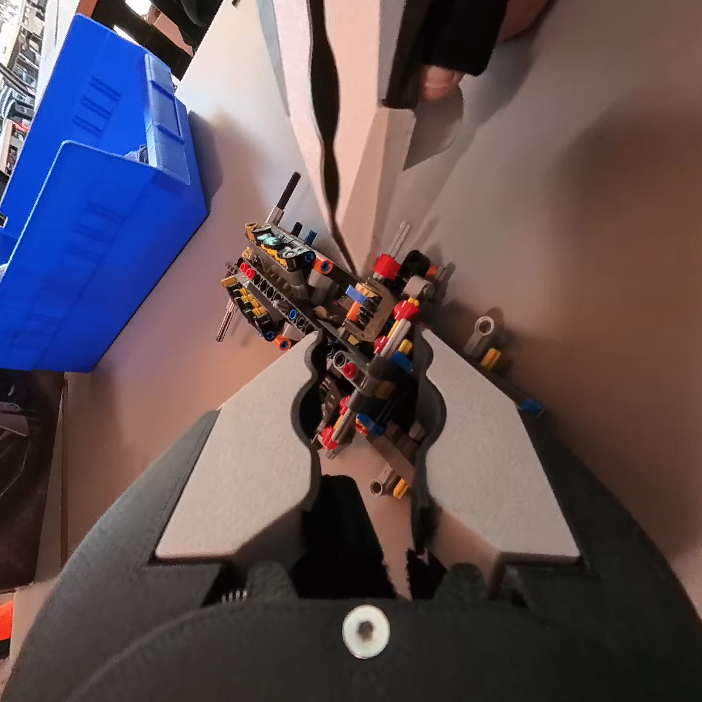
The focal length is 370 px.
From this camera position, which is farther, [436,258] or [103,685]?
[436,258]

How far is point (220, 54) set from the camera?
0.412 m

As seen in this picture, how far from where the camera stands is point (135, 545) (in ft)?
0.209

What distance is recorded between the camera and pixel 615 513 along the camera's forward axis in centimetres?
6.4

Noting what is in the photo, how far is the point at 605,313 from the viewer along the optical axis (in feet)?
0.402

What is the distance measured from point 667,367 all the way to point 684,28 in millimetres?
119

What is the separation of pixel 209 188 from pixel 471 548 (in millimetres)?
373

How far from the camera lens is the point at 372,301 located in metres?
0.156

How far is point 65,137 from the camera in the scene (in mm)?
433

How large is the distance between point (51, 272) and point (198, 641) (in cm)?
37.8

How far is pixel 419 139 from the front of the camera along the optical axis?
14.5 centimetres

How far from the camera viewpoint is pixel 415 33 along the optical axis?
0.345 feet

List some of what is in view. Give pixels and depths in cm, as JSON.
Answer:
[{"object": "lego model", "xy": [334, 303], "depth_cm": 19.5}, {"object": "table", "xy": [647, 264], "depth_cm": 11.8}, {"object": "blue bin", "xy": [83, 226], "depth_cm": 30.7}]

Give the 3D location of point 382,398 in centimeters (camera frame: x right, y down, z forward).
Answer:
(1.3, 1.9, 14.4)

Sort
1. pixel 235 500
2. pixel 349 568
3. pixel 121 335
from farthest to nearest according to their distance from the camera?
pixel 121 335 → pixel 349 568 → pixel 235 500

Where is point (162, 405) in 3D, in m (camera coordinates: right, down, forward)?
(-0.156, 0.047, 0.320)

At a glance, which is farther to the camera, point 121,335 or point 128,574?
point 121,335
